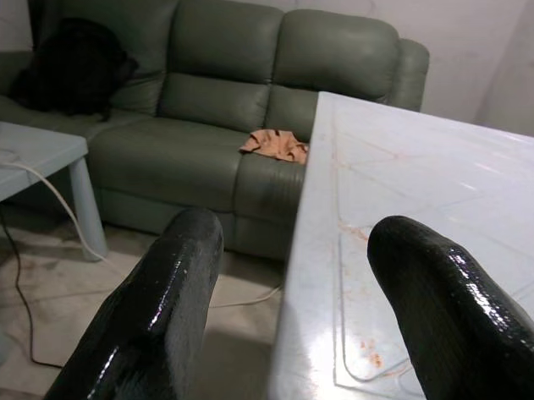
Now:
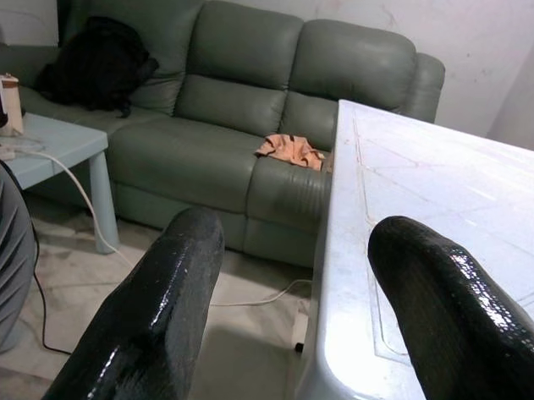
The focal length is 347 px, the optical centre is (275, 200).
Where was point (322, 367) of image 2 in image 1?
out of view
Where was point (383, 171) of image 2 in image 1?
[360, 166]
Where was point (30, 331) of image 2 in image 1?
[18, 346]
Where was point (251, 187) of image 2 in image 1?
[237, 185]
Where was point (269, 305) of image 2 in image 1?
[263, 304]
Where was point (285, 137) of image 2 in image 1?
[270, 132]
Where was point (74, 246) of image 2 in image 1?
[62, 255]
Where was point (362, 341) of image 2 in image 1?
[321, 367]
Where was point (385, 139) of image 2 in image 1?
[365, 132]
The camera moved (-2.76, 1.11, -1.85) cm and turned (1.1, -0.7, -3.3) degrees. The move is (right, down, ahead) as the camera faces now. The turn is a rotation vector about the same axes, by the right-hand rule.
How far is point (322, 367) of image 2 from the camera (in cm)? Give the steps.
Same point in image 1: out of view, so can't triangulate
Depth ≈ 17.4 cm
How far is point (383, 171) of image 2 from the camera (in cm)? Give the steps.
Same point in image 1: (360, 166)
Lens distortion: small
With the camera's turn undone = (360, 166) rotated by (-1.1, 0.7, 3.3) degrees = (366, 178)
Disparity in x = 366 − 383 = -17 px
Pixels from centre = 366 − 275 = 91 px
Depth = (focal length × move right − pixels from centre × move ahead) ÷ disparity = (347 × (-2.76) − 91 × (-1.85)) ÷ (-17) = (-957.72 − (-168.35)) ÷ (-17) = -789.37 ÷ (-17) = 46.4 cm
